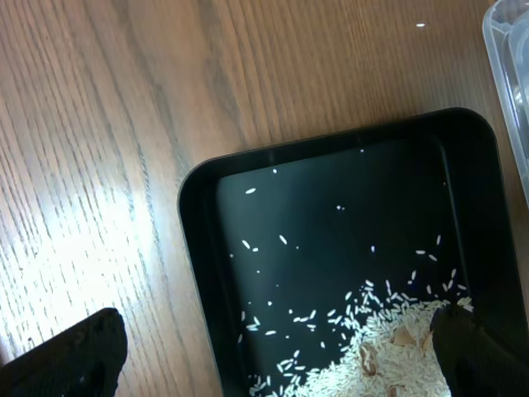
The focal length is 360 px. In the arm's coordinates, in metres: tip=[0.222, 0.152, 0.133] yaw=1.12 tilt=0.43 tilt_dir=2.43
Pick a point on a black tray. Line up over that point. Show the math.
Black tray: at (410, 174)
Going straight down, the gripper lands at: (250, 241)
Error right in the image ≈ 0.108 m
Error up in the image ≈ 0.045 m
Image right, in the arm's axes = (cos(yaw), sin(yaw)) = (cos(1.12), sin(1.12)) = (0.436, 0.900)
Image up, in the arm's axes = (-sin(yaw), cos(yaw)) = (-0.900, 0.436)
Move = error right * image right + error up * image up = 0.108 * (0.436, 0.900) + 0.045 * (-0.900, 0.436) = (0.007, 0.117) m
Target = tip + move = (0.222, 0.152) + (0.007, 0.117) = (0.229, 0.269) m
Distance to move = sqrt(0.007^2 + 0.117^2) = 0.117 m
Lined up before the move (within 0.02 m)? 0.117 >= 0.02, so no
